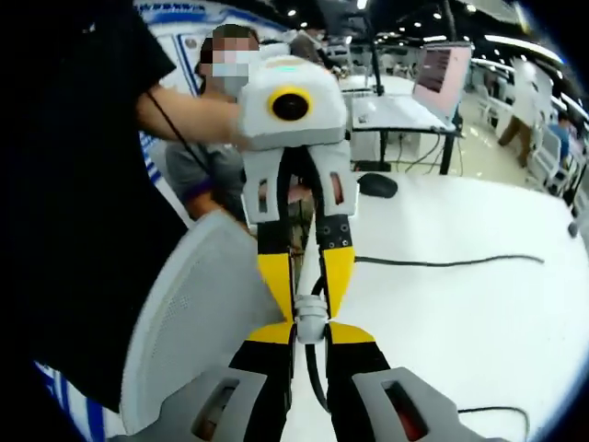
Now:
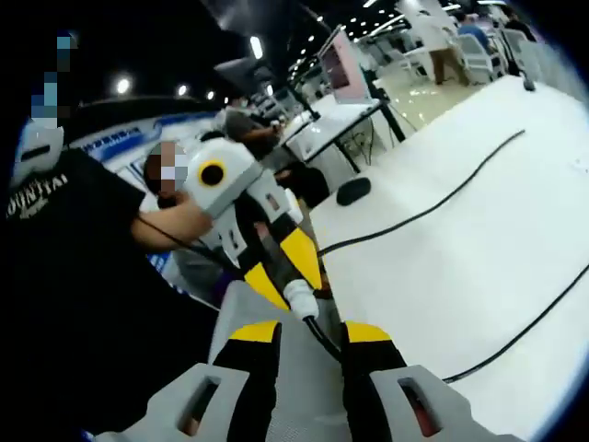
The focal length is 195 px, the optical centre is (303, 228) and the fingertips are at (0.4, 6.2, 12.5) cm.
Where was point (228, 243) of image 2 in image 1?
[253, 194]
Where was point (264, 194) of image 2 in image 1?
[330, 169]
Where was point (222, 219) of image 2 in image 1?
[260, 158]
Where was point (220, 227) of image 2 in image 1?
[252, 166]
